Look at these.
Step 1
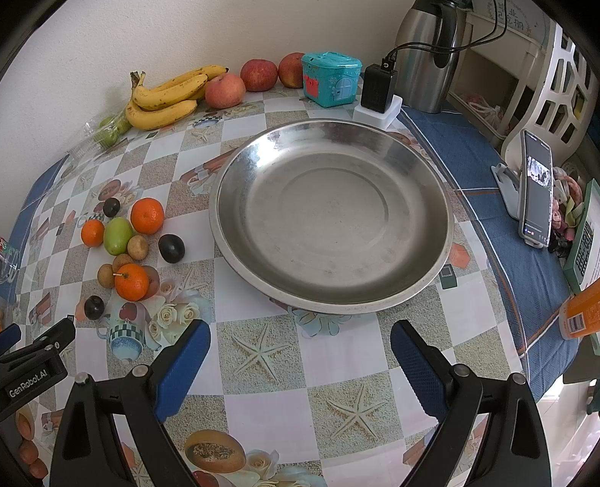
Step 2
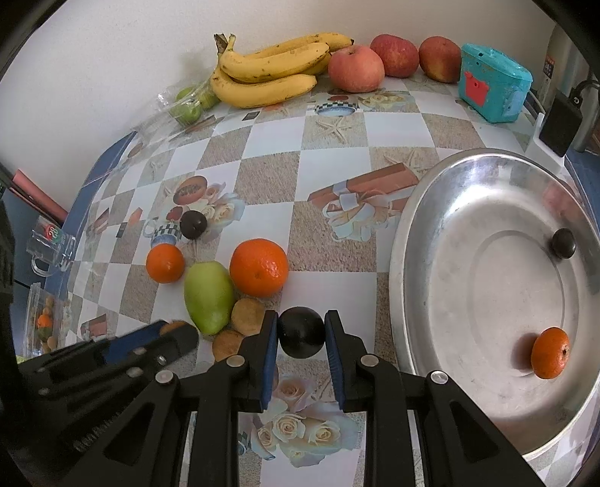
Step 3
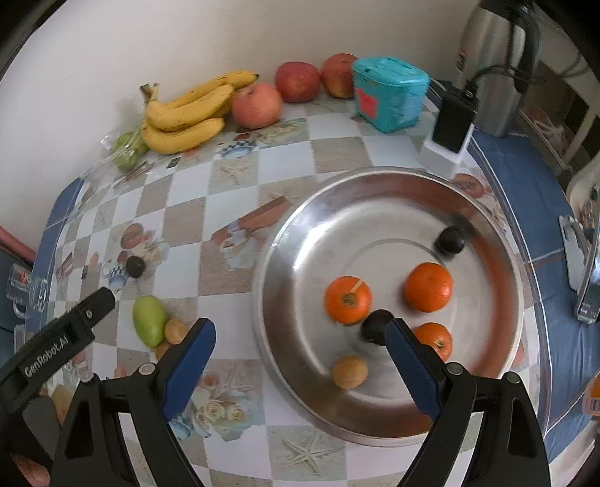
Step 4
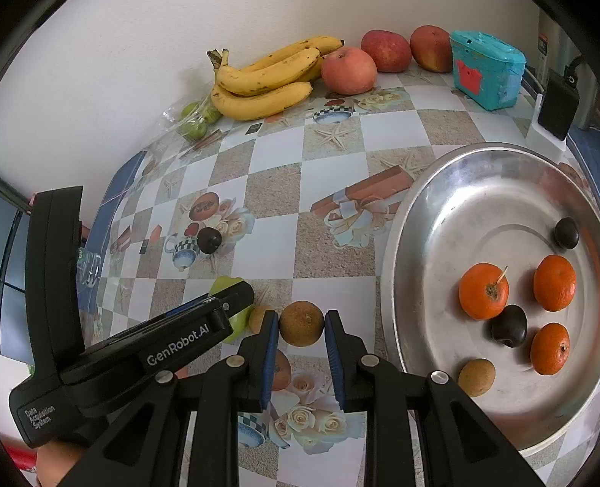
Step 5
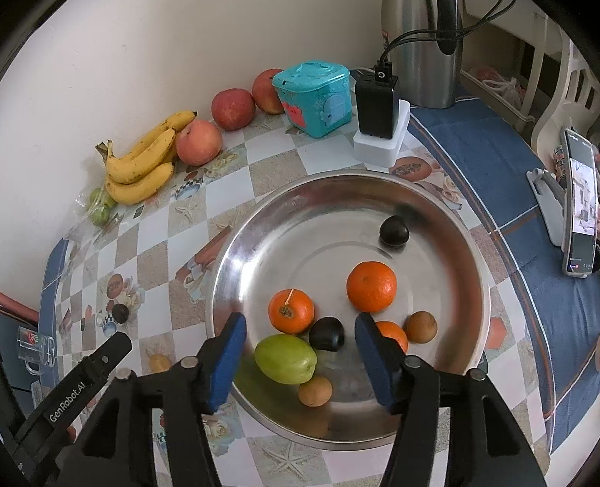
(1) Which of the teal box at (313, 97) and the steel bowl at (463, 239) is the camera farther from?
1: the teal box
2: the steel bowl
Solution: 1
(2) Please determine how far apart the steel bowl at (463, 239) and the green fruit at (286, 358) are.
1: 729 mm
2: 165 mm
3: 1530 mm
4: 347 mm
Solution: 2
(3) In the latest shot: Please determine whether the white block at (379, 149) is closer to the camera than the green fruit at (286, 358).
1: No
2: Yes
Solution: 1
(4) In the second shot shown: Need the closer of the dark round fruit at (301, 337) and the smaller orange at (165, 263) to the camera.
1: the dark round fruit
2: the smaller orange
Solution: 1
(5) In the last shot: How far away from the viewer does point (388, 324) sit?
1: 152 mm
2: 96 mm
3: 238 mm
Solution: 1
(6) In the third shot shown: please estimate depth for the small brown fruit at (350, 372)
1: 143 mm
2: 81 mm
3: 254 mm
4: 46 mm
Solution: 1
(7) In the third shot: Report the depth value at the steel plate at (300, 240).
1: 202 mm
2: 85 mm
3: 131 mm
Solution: 1
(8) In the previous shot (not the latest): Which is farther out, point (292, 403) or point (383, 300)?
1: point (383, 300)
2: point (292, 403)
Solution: 2
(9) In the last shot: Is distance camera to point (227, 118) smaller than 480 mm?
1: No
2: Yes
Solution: 2
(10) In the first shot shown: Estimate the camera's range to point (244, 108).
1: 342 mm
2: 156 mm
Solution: 1
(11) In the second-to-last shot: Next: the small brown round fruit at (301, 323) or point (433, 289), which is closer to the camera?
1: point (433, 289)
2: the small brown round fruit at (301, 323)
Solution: 2
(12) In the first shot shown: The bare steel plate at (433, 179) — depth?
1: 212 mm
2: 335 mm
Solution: 1
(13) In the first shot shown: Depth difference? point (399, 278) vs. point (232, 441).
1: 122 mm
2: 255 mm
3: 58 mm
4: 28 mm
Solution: 3
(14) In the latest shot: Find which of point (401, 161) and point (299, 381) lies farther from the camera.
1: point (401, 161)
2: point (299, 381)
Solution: 1
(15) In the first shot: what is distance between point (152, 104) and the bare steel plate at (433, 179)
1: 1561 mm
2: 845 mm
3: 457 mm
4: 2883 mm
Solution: 3
